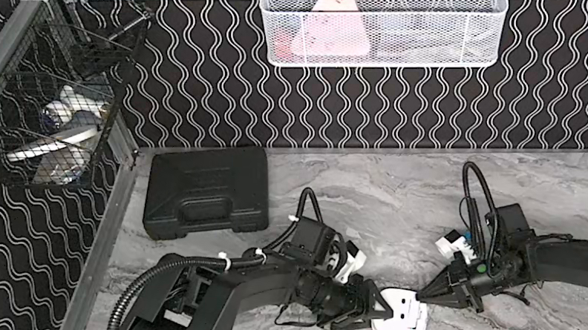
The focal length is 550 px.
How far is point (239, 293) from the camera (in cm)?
55.6
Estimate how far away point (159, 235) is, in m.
1.06
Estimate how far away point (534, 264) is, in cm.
77.7
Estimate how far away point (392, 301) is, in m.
0.95
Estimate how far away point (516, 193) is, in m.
1.17
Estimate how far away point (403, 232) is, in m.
1.10
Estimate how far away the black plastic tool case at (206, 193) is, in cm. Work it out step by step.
Real size ≈ 23.8 cm
Endpoints: (144, 195), (267, 191)
Apparent size = √((267 − 144)² + (195 − 191)²) = 123 px
Depth = focal length × real size ÷ apparent size = 550 × 23.8 ÷ 123 = 106.4 cm
